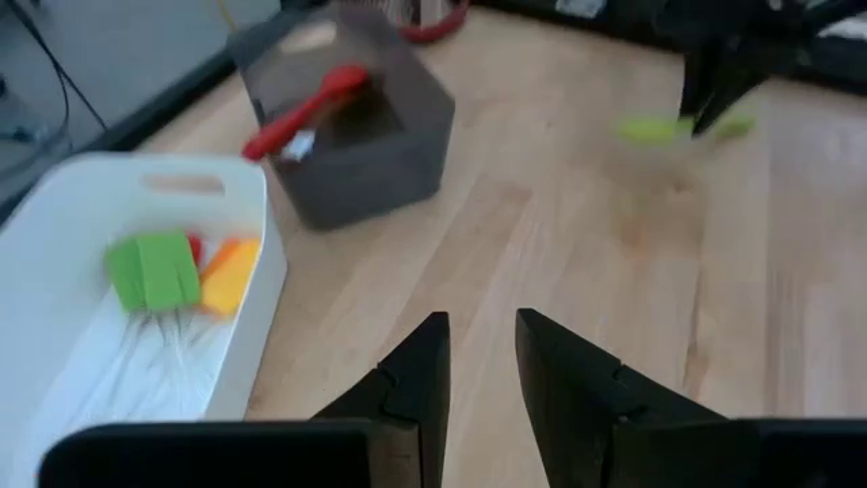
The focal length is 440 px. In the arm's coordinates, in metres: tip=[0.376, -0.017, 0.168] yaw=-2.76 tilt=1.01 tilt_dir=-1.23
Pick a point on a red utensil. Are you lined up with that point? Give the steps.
Red utensil: pixel (304, 111)
Where the gripper would land if it went straight down: (437, 472)
Gap right in the image: about -0.108 m
Gap up in the image: about 0.239 m
Image right, in the arm's axes = (cos(yaw), sin(yaw)) = (cos(-2.76), sin(-2.76)) = (-0.928, -0.372)
Image up, in the arm's axes = (-sin(yaw), cos(yaw)) = (0.372, -0.928)
Move = gap right * image right + gap up * image up = -0.108 * (-0.928, -0.372) + 0.239 * (0.372, -0.928) = (0.189, -0.182) m
Goal = tip + move = (0.376, -0.017) + (0.189, -0.182) = (0.565, -0.199) m
Distance to move = sqrt(0.189^2 + (-0.182)^2) = 0.262 m
Lined up (within 0.02 m)? 0.262 >= 0.02, so no
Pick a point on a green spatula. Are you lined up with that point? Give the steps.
Green spatula: pixel (153, 269)
Where the gripper would land if it went straight down: (437, 472)
Gap right in the image: about -0.190 m
Gap up in the image: about 0.114 m
Image right, in the arm's axes = (cos(yaw), sin(yaw)) = (cos(-2.76), sin(-2.76)) = (-0.928, -0.372)
Image up, in the arm's axes = (-sin(yaw), cos(yaw)) = (0.372, -0.928)
Move = gap right * image right + gap up * image up = -0.190 * (-0.928, -0.372) + 0.114 * (0.372, -0.928) = (0.219, -0.035) m
Goal = tip + move = (0.376, -0.017) + (0.219, -0.035) = (0.595, -0.052) m
Distance to move = sqrt(0.219^2 + (-0.035)^2) = 0.222 m
Lined up (within 0.02 m)? 0.222 >= 0.02, so no
